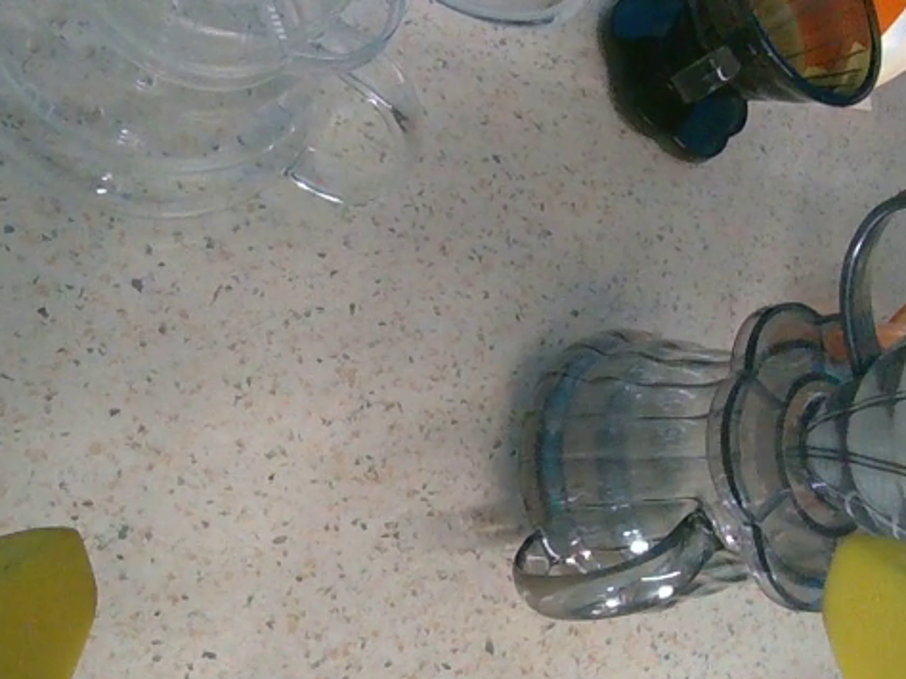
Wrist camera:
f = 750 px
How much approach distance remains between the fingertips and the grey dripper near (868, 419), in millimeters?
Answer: 88 mm
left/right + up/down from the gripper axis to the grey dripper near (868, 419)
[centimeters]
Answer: Right 10.5 cm and down 4.0 cm
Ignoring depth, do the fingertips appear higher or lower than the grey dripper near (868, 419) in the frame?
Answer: Lower
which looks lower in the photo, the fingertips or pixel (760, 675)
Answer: Pixel (760, 675)
